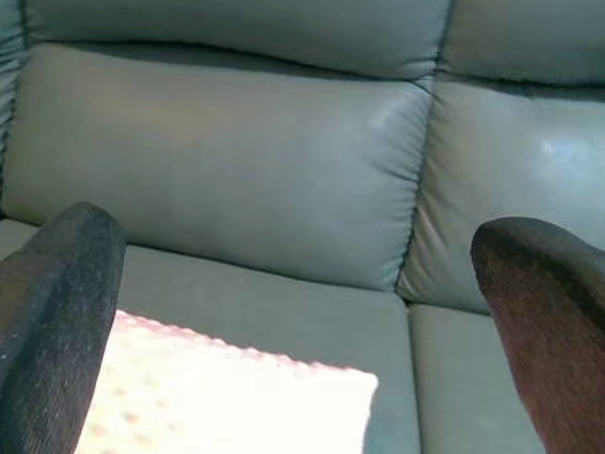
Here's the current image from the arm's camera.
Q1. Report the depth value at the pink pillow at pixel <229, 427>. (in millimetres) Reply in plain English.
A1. 347mm.

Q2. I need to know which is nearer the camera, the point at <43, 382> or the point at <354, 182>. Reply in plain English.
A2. That would be the point at <43, 382>.

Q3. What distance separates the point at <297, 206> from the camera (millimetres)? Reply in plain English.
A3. Roughly 653mm.

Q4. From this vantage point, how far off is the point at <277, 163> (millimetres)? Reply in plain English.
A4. 649mm from the camera.

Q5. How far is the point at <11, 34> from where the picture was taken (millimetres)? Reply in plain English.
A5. The camera is 700mm from the point at <11, 34>.

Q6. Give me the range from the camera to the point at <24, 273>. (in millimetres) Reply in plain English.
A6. Close to 70mm.

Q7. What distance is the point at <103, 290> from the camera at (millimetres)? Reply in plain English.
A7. 90mm, roughly.

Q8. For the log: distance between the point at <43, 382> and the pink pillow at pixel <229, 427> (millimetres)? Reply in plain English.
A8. The distance is about 304mm.

